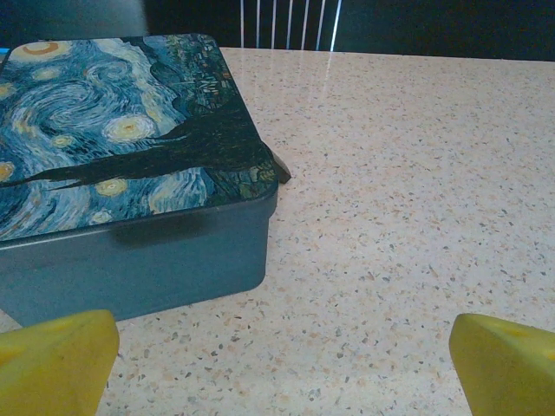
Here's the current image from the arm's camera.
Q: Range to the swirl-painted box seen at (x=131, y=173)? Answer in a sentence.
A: The camera is separated from the swirl-painted box seen at (x=131, y=173) by 5.5 inches.
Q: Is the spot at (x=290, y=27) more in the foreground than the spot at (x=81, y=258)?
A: No
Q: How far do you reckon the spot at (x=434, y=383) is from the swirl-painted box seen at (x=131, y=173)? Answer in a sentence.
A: From the spot at (x=434, y=383) to the swirl-painted box seen at (x=131, y=173) it is 6.7 inches.
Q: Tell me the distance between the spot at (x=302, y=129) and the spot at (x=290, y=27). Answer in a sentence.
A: Going straight from the spot at (x=302, y=129) to the spot at (x=290, y=27) covers 6.9 inches.
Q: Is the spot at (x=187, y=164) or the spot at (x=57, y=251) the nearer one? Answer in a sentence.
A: Of the spot at (x=187, y=164) and the spot at (x=57, y=251), the one in front from the camera's view is the spot at (x=57, y=251).
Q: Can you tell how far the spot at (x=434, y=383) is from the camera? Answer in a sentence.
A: The spot at (x=434, y=383) has a depth from the camera of 6.4 inches.
